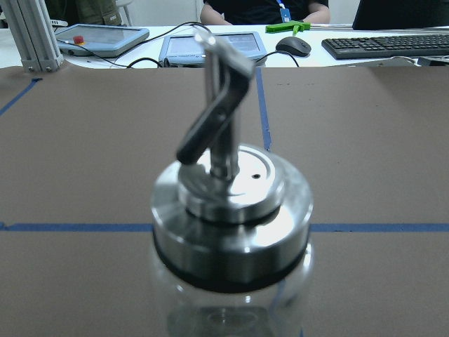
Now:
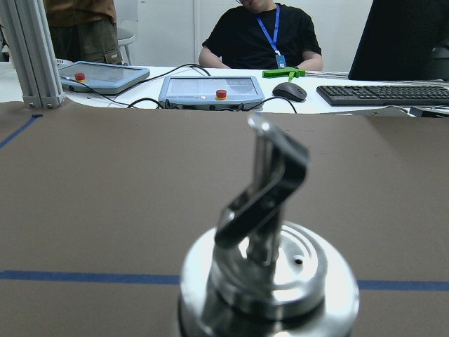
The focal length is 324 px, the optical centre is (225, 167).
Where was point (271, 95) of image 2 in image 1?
[274, 50]
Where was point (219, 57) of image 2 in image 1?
[221, 14]
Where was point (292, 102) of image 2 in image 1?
[295, 57]
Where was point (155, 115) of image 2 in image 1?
[154, 75]
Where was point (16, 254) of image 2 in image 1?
[25, 209]
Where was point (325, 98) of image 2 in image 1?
[331, 52]
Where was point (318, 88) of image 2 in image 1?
[323, 41]
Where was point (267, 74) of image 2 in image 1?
[271, 29]
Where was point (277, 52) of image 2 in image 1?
[281, 5]
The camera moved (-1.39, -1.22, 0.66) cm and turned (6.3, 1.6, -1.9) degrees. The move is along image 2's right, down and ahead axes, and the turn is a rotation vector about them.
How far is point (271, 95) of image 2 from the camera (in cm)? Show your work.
Same point in image 1: (274, 50)
Lens distortion: small
Without the rotation = (274, 50) rotated by (-6.3, -1.6, 1.9) degrees = (266, 91)
Disparity in x = 266 - 271 = -5 px, too small to triangulate
Depth by eye ~ 100.5 cm
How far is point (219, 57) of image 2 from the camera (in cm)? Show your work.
Same point in image 1: (221, 14)
Lens distortion: small
Without the rotation = (221, 14) rotated by (-6.3, -1.6, 1.9) degrees = (217, 55)
Disparity in x = 217 - 219 = -2 px, too small to triangulate
Depth by eye ~ 166.0 cm
